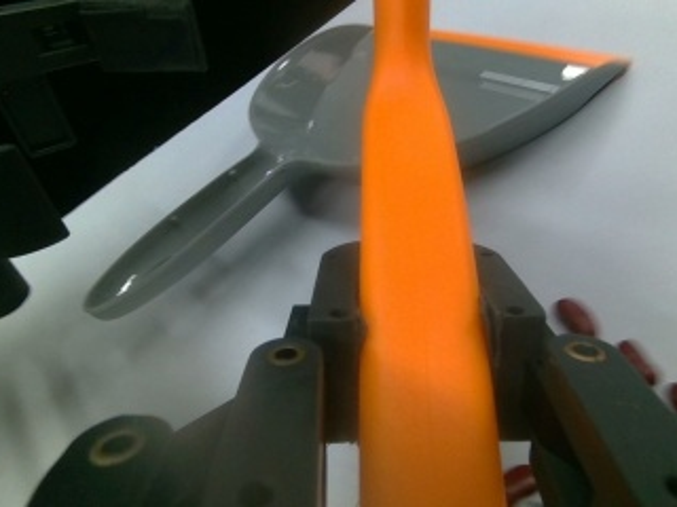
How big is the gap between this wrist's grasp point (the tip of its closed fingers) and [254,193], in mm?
110

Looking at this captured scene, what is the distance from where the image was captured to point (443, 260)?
80 mm

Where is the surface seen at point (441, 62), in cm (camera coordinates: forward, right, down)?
(26.9, 6.1, -11.4)

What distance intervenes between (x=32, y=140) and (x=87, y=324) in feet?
0.35

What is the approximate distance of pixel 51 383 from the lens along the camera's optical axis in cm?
23.1

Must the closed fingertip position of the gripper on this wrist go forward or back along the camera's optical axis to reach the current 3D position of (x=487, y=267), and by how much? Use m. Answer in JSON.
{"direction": "back", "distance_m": 0.022}

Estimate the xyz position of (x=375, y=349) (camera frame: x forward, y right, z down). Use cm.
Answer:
(7.5, 0.6, 1.6)

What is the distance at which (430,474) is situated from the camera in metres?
0.06

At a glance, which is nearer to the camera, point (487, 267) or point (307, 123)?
point (487, 267)

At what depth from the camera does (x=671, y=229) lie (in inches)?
6.10

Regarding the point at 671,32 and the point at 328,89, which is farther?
the point at 328,89

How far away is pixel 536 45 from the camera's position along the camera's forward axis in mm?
245

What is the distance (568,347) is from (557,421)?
0.01 meters

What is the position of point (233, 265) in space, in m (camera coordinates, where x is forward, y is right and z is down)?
(0.233, -0.052, 0.006)

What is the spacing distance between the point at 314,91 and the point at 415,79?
22.1 centimetres

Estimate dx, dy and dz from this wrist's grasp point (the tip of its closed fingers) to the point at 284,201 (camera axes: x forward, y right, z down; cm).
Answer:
(13.7, -4.4, -3.4)

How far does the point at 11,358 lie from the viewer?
0.842 feet

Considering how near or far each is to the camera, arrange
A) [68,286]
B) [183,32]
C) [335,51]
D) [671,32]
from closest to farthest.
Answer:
[183,32] < [671,32] < [68,286] < [335,51]

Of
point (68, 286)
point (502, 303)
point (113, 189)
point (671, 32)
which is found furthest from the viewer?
point (113, 189)

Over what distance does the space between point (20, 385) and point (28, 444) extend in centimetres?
4.0

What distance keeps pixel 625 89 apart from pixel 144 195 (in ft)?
0.94

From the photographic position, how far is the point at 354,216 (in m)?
0.22

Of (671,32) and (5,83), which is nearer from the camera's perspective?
(5,83)

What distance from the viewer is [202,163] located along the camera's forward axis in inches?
12.34

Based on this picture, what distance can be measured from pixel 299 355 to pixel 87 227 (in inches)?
11.76

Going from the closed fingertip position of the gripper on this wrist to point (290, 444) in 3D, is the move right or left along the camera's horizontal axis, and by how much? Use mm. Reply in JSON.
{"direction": "left", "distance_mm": 21}

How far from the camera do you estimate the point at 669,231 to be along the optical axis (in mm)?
155
